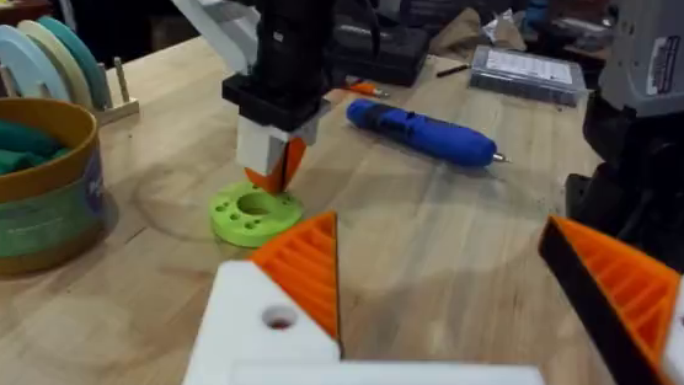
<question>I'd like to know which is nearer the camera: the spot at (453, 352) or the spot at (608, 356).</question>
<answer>Checking the spot at (453, 352) against the spot at (608, 356), the one with less depth is the spot at (608, 356).</answer>
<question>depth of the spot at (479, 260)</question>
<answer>The depth at the spot at (479, 260) is 42.8 centimetres.</answer>
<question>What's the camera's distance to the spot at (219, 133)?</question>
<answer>The distance between the lens and the spot at (219, 133) is 58.3 centimetres.</answer>
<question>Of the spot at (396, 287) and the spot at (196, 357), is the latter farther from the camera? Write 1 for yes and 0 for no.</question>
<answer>0</answer>
